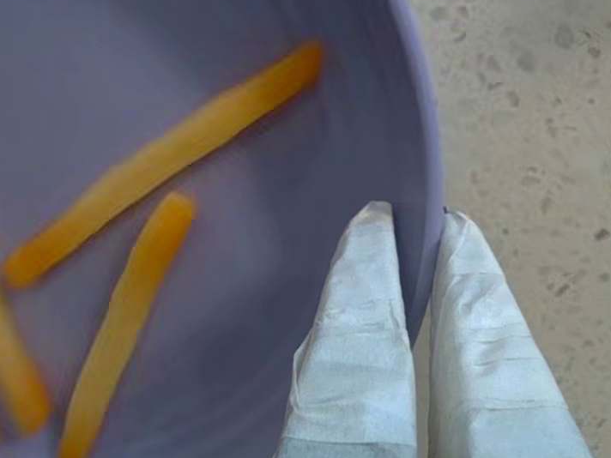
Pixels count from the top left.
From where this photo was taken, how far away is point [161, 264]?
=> about 16.9 cm
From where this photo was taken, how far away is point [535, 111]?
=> about 13.1 cm
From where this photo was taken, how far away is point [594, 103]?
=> about 13.0 cm
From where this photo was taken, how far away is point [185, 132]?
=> about 15.9 cm
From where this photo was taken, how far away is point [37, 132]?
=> about 16.2 cm
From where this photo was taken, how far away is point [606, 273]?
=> about 14.7 cm
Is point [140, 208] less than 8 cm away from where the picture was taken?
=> no
